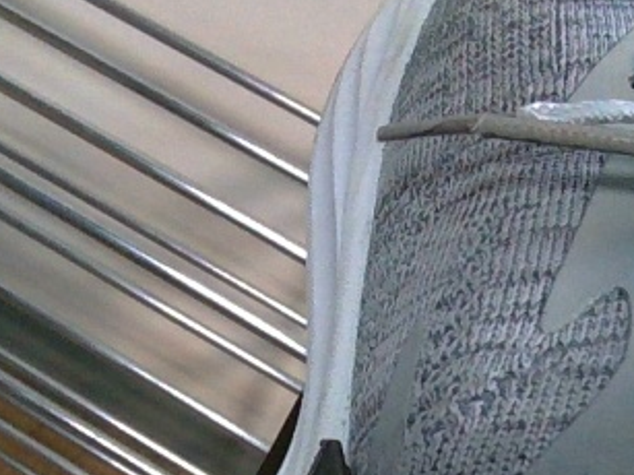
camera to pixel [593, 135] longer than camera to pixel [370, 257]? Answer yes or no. No
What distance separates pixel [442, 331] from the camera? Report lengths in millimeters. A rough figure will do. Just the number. 90
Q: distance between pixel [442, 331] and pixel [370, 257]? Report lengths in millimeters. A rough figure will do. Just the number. 29
